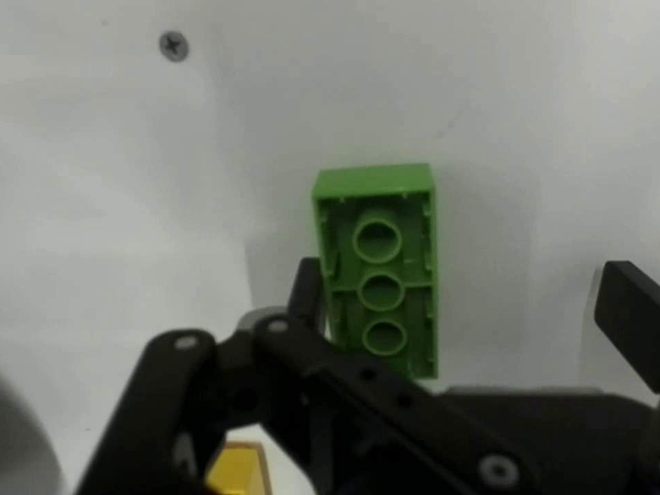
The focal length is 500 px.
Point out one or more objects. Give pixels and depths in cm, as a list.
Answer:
- green brick [379, 271]: 13.9 cm

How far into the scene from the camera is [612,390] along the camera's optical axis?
0.173 m

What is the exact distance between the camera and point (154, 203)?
16.4 centimetres

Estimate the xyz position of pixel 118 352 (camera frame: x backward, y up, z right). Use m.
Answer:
(-0.192, -0.039, -0.077)

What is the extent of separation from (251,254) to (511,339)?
0.093 metres

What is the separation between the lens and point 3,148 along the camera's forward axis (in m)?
0.162

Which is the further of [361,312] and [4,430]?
[4,430]

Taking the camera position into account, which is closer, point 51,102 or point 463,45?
point 463,45

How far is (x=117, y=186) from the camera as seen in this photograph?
0.163m

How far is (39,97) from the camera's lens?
154 millimetres

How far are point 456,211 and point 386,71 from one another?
4.6 cm

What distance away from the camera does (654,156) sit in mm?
138

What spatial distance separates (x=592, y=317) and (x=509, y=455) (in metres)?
0.113

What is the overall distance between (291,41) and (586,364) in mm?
142

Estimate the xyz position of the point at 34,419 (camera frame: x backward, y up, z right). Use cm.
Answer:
(-21.1, -6.9, -11.8)

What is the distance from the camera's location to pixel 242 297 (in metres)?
0.175

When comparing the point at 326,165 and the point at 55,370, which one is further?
the point at 55,370

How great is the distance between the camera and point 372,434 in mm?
81
